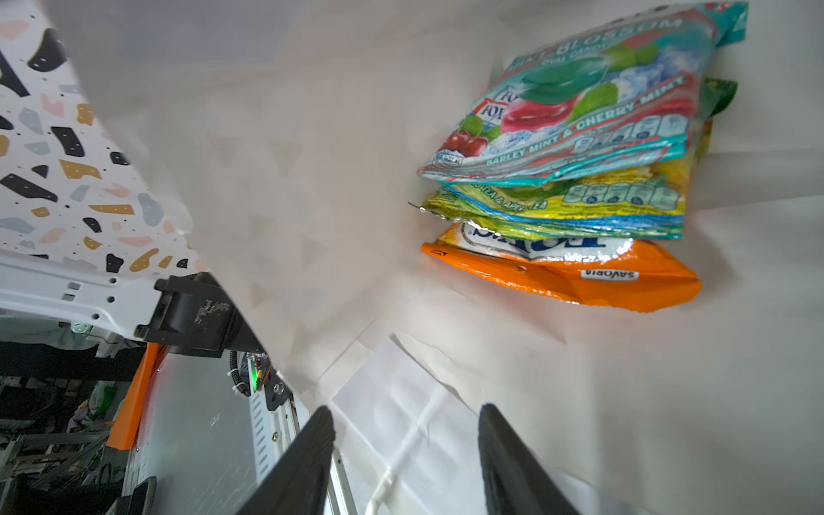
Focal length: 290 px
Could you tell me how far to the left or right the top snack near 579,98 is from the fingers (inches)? 4.1 inches to the right
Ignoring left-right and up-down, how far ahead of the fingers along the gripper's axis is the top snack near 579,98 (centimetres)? 12.7 centimetres
